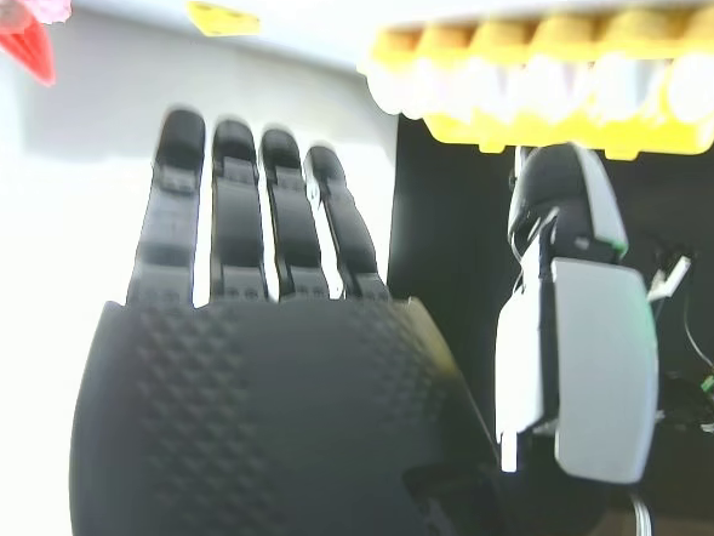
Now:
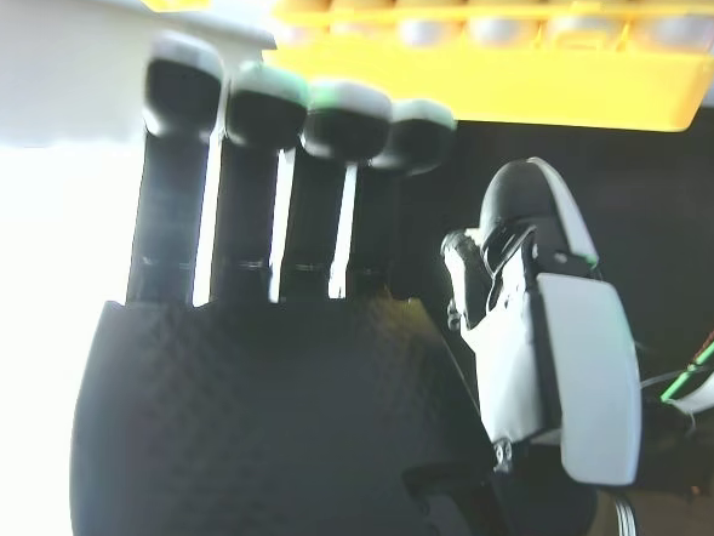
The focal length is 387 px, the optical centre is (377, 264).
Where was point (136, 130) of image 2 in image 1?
hidden
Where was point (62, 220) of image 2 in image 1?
[111, 235]
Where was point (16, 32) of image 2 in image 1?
[77, 56]
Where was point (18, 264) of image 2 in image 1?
[69, 278]
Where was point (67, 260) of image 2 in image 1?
[114, 274]
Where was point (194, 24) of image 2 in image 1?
[239, 47]
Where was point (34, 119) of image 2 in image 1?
[90, 138]
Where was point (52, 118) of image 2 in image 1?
[106, 137]
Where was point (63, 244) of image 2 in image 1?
[111, 259]
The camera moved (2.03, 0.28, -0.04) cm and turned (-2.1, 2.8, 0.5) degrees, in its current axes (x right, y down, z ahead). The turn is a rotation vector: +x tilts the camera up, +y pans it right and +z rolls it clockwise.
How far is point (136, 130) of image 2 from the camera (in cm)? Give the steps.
Match in image 1: hidden, so can't triangulate
Depth by eye: about 36.3 cm
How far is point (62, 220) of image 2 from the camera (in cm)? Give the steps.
Match in image 1: (111, 235)
Lens distortion: too large to triangulate
Depth by eye: about 32.9 cm
